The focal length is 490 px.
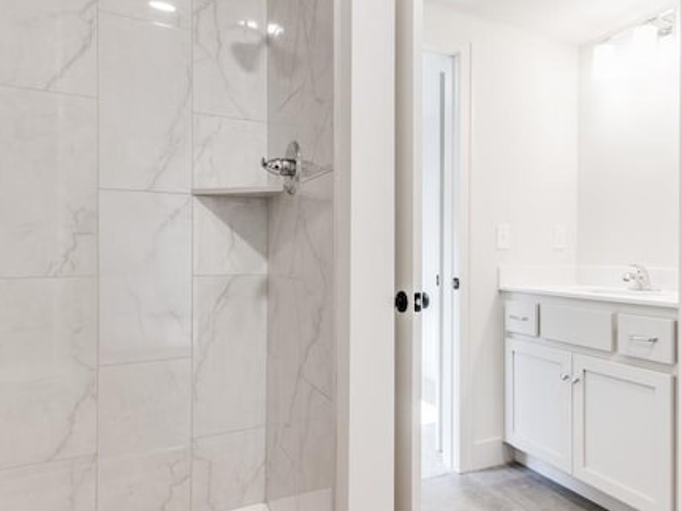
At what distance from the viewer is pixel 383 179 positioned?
108 cm

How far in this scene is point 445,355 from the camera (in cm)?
248

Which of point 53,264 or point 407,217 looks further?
point 53,264

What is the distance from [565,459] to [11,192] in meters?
2.22

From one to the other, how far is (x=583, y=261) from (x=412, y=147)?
190 cm

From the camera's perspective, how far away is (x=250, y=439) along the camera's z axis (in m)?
1.84

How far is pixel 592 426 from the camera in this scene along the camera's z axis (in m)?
1.87

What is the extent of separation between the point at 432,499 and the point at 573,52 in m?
2.45

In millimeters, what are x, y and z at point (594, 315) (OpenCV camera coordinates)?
(1011, 240, 1858)

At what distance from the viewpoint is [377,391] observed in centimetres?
107

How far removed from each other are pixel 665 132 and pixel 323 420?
6.89 ft

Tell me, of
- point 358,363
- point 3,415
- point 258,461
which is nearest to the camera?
point 358,363

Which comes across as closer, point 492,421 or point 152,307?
point 152,307

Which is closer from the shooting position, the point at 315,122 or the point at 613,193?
the point at 315,122

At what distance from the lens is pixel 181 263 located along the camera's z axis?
176 cm

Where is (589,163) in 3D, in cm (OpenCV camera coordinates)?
(138, -51, 258)

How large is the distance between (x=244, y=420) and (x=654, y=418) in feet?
4.79

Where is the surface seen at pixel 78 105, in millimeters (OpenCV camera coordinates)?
(-807, -468, 1632)

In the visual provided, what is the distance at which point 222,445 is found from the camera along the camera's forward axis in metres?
1.81

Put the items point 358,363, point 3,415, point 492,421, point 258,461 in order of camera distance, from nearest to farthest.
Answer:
point 358,363, point 3,415, point 258,461, point 492,421

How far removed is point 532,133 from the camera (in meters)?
2.55

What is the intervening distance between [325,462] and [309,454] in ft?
0.50

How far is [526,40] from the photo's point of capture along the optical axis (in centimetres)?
253
